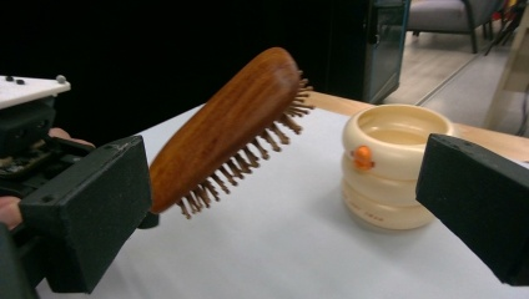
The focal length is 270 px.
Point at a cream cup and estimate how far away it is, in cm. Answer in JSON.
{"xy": [386, 165], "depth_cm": 22.8}
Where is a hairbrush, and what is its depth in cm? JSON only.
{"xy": [231, 125], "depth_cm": 14.9}
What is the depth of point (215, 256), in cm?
27.1
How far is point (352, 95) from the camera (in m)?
1.57
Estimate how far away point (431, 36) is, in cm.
341.8
